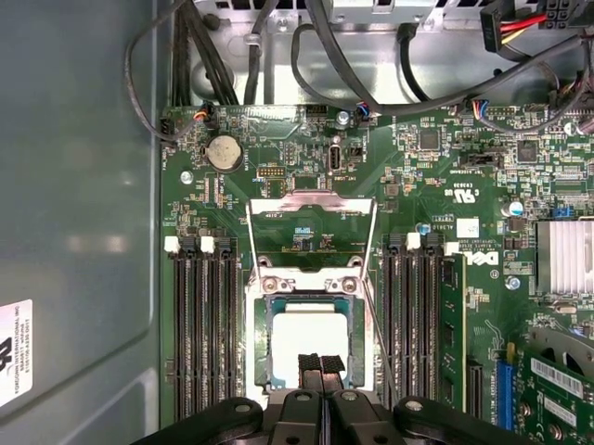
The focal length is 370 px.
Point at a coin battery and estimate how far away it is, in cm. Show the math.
Pixel: (225, 152)
Endpoints: (209, 138), (238, 167)
Size in the image = sqrt((238 - 209)^2 + (167 - 138)^2) = 41 px
Physical size: about 2.4 cm
Depth = focal length * physical size / size in the image = 370 * 2.4 / 41 = 21.7 cm
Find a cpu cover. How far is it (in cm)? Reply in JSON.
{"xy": [310, 197], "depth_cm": 21.9}
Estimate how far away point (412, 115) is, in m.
0.22
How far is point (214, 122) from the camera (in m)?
0.22
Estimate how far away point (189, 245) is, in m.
0.21
